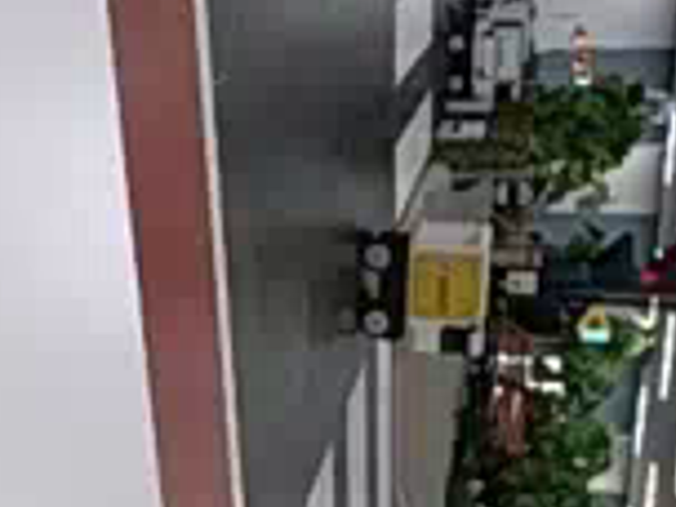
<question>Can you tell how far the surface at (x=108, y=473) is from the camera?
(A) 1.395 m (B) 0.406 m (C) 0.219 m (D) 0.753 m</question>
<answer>(B) 0.406 m</answer>
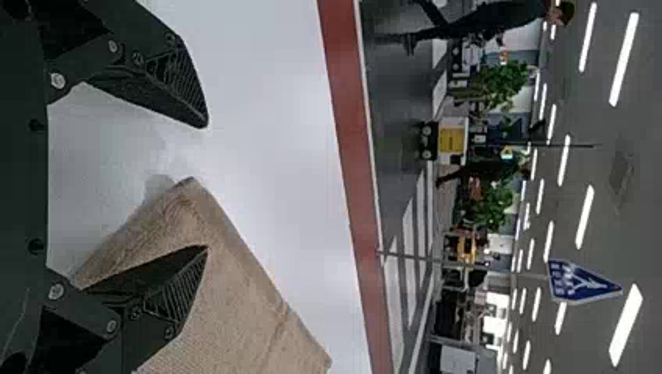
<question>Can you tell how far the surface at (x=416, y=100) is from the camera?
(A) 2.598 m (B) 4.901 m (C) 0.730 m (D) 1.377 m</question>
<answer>(B) 4.901 m</answer>
